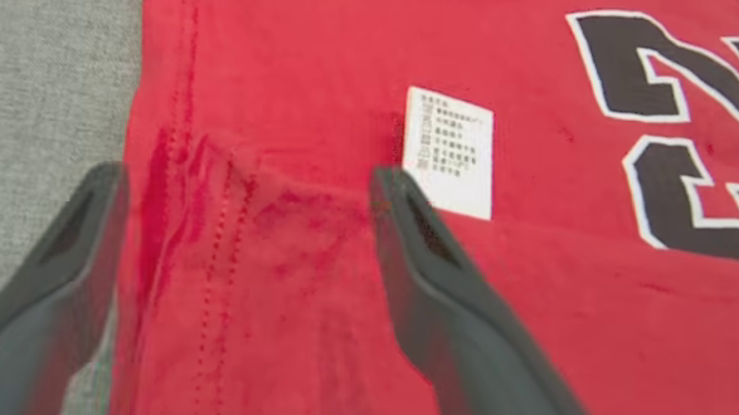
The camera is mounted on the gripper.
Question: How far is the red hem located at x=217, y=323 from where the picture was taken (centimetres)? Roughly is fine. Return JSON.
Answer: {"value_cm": 14}

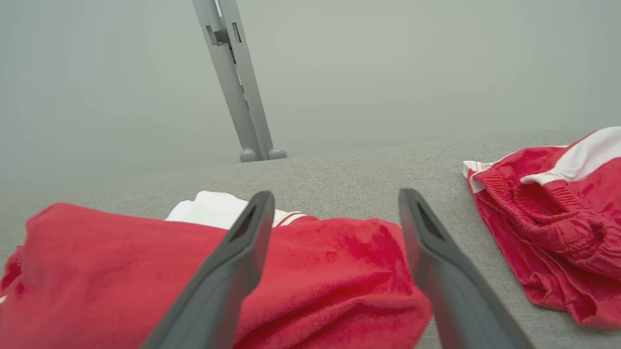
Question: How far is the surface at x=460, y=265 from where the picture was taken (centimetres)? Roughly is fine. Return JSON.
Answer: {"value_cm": 8}

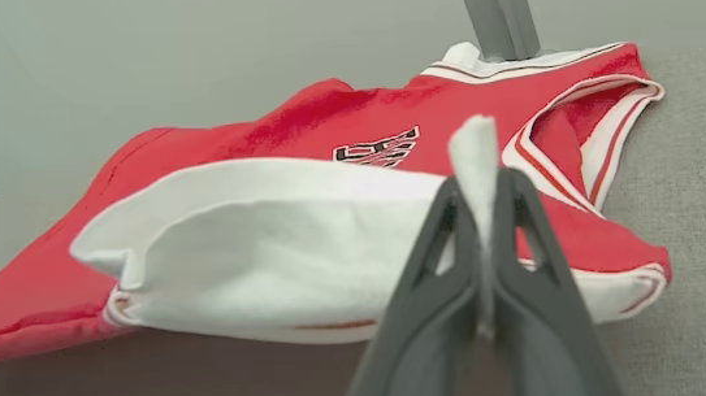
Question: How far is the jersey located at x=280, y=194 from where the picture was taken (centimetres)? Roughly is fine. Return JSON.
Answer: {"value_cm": 14}

